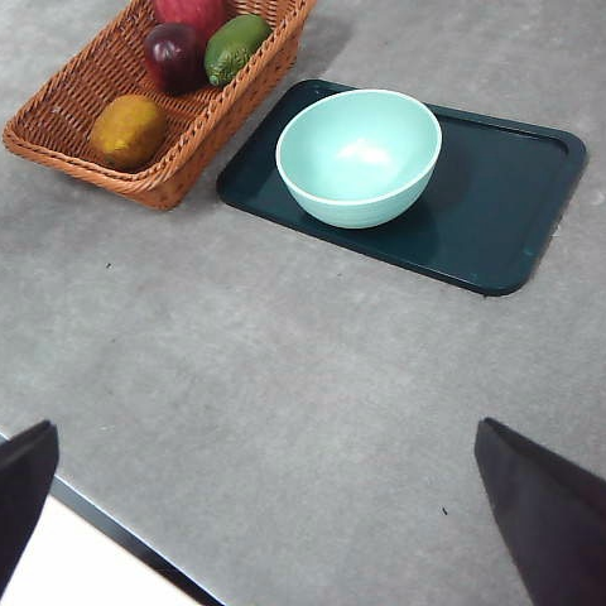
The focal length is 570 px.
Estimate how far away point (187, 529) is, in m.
0.349
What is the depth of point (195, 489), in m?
0.362
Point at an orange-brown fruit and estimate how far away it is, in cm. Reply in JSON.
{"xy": [128, 131], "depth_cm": 49.1}
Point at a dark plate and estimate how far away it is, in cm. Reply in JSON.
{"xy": [509, 215], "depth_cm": 42.2}
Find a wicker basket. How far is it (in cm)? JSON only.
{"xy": [67, 107], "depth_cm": 54.7}
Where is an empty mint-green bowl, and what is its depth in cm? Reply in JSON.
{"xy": [357, 155], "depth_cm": 47.1}
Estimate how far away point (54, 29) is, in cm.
71.5
